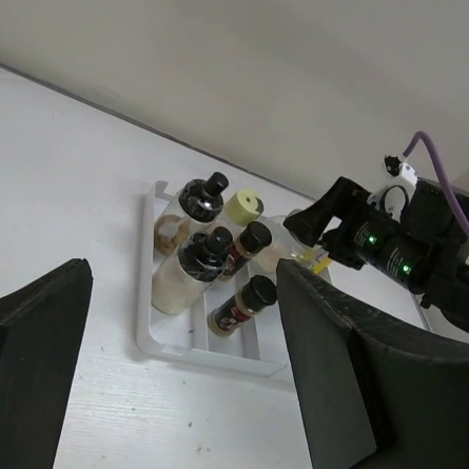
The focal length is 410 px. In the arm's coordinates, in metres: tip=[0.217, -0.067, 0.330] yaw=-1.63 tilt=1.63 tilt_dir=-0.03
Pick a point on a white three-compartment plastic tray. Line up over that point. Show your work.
White three-compartment plastic tray: pixel (255, 350)
Spot straight below the gripper: (8, 461)
Error right in the image ≈ 0.266 m
Error up in the image ≈ 0.156 m
Image right, in the arm's axes = (cos(yaw), sin(yaw)) = (cos(-1.63), sin(-1.63)) = (-0.059, -0.998)
Image up, in the arm's axes = (-sin(yaw), cos(yaw)) = (0.998, -0.059)
Move = error right · image right + error up · image up = 0.266 · (-0.059, -0.998) + 0.156 · (0.998, -0.059) = (0.140, -0.275) m
Goal = tip + move = (0.217, -0.067) + (0.140, -0.275) = (0.357, -0.342) m
Distance to move = √(0.140² + (-0.275)²) = 0.309 m
Already lined up (within 0.02 m)? 0.309 ≥ 0.02, so no
